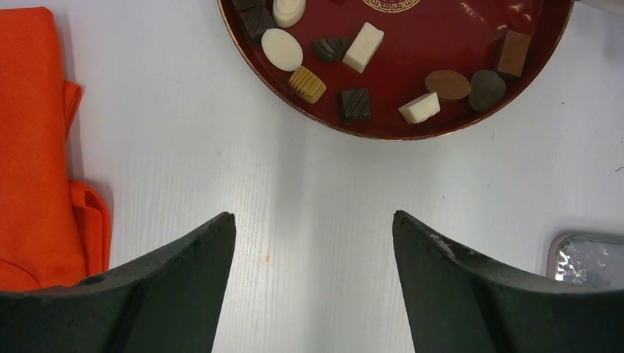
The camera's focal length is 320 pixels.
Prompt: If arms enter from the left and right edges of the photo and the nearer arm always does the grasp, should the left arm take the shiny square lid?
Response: No.

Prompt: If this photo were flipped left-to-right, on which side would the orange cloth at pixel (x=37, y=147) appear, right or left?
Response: Right.

